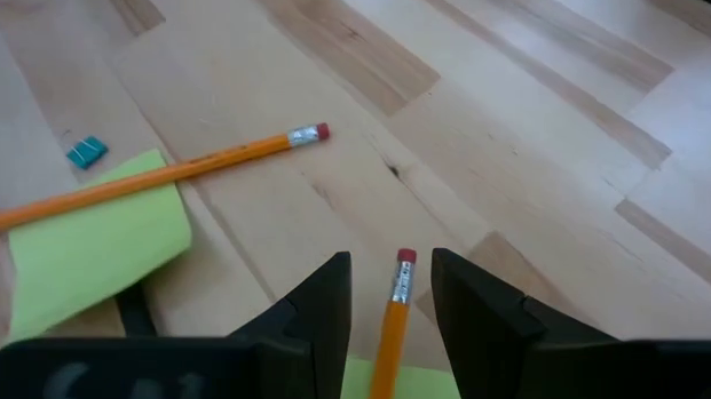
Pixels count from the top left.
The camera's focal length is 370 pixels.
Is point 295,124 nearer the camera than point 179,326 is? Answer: no
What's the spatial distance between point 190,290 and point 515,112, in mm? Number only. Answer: 169
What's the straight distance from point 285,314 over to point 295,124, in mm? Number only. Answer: 136
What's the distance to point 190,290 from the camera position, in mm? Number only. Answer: 154
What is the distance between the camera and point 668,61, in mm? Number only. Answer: 185
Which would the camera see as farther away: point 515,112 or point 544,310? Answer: point 515,112
